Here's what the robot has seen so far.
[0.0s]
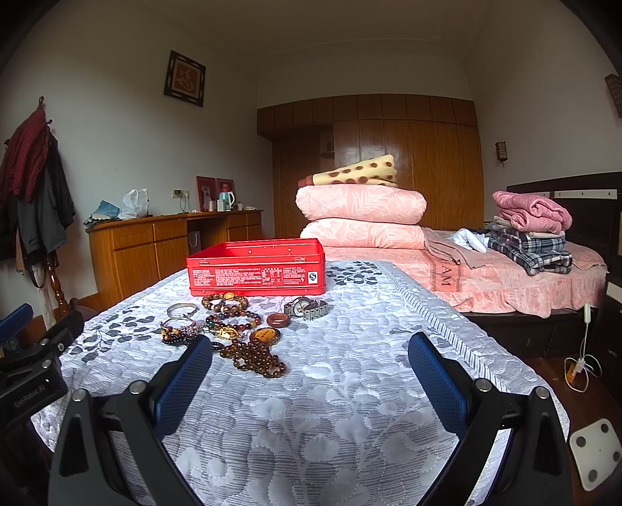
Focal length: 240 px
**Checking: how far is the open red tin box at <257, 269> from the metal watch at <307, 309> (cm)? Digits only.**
12.6

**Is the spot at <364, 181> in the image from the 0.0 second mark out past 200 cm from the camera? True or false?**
False

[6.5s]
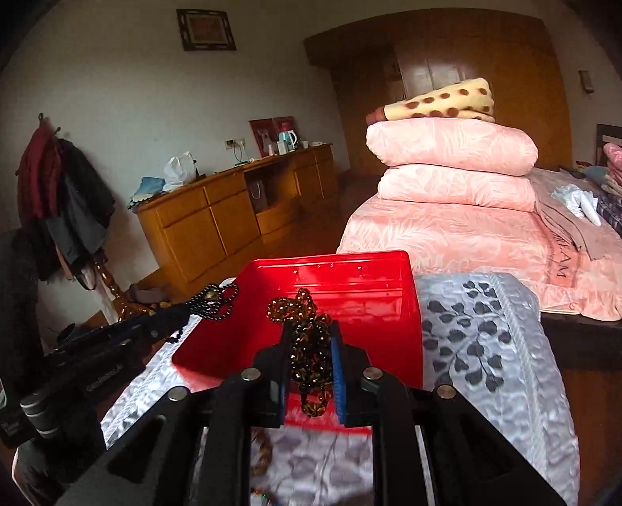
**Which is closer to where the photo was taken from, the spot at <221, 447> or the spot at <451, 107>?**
spot at <221, 447>

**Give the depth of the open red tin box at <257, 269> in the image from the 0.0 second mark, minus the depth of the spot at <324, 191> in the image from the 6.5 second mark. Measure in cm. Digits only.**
-233.7

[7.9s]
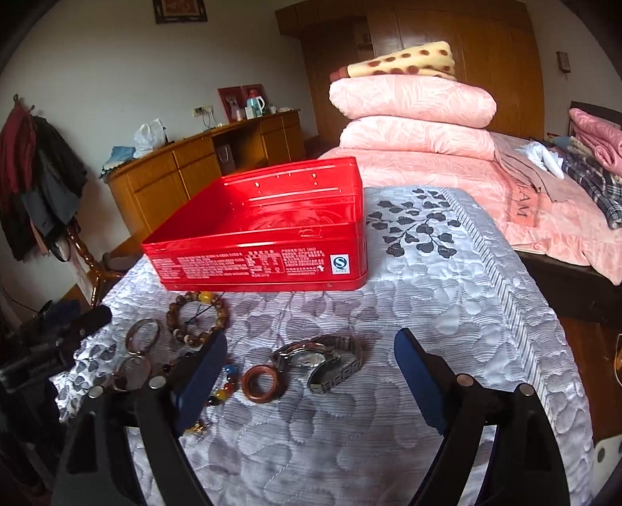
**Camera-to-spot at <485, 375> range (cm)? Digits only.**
11.9

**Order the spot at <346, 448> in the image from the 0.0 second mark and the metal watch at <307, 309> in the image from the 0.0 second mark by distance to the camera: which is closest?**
spot at <346, 448> in the image from the 0.0 second mark

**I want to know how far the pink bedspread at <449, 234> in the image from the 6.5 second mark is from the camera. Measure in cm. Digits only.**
61.9

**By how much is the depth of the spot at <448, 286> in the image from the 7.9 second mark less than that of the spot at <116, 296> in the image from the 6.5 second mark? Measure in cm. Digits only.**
97.4

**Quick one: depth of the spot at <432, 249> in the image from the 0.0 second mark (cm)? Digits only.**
102.4

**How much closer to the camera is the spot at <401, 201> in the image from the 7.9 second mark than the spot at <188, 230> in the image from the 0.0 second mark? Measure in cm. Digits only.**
181.9

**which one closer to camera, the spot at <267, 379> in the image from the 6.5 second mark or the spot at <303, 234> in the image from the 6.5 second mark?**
spot at <267, 379> in the image from the 6.5 second mark

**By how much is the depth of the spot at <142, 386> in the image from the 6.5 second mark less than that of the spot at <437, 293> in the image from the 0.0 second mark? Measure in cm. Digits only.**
61.7

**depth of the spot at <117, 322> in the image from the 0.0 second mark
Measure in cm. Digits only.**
26.6

